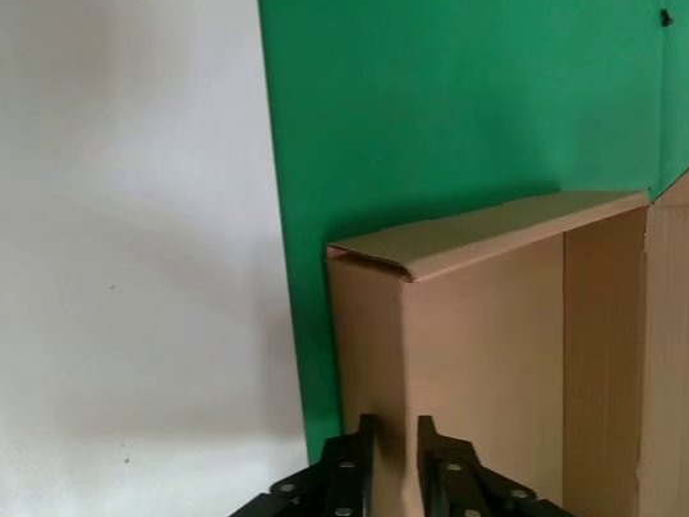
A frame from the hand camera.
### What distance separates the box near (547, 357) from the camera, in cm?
30.9 cm.

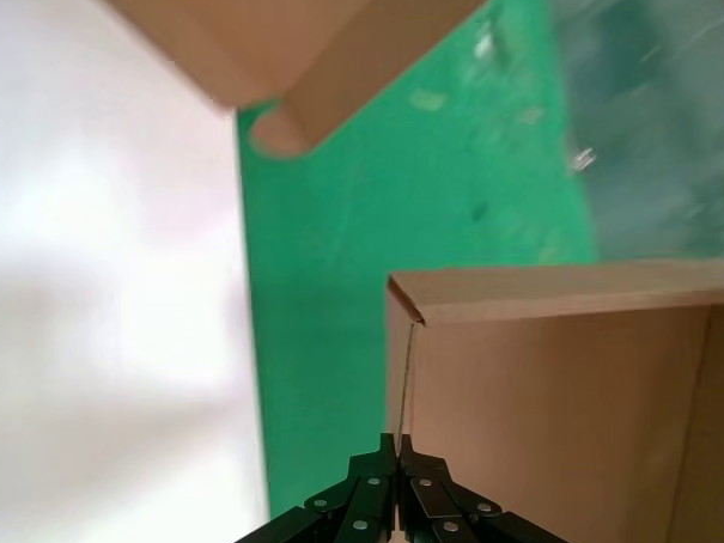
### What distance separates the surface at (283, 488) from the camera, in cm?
34.3 cm.

